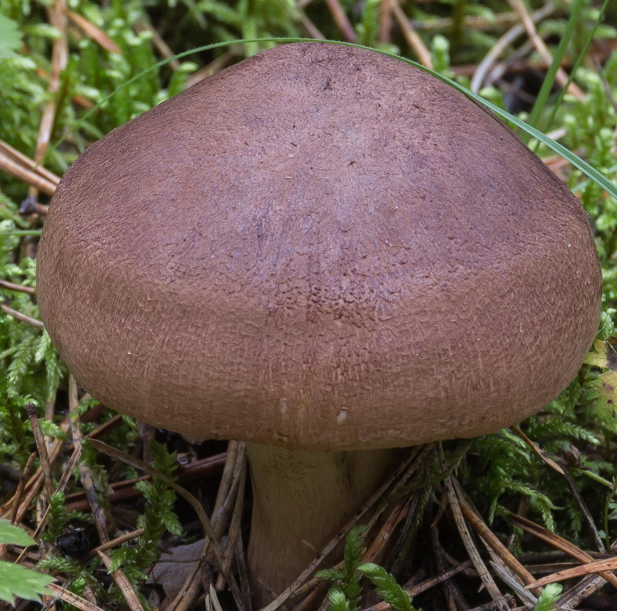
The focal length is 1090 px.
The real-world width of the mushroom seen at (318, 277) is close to 2.9 inches.
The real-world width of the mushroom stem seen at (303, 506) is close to 0.7 inches.
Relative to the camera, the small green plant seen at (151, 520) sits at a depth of 6.5 inches.
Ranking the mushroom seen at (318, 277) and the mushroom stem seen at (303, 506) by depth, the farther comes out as the mushroom stem.
